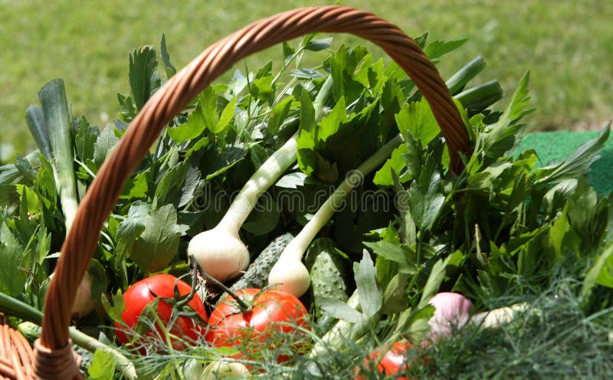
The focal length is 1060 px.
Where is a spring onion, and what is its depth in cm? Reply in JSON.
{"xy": [225, 234], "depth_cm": 84.2}
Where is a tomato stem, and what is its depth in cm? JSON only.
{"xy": [223, 287], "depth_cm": 75.2}
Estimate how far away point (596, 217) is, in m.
0.724
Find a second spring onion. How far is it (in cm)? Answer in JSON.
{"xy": [296, 248], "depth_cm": 83.3}
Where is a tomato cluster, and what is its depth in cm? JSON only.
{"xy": [221, 322], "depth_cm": 77.6}
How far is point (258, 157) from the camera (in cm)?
88.8
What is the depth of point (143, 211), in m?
0.825
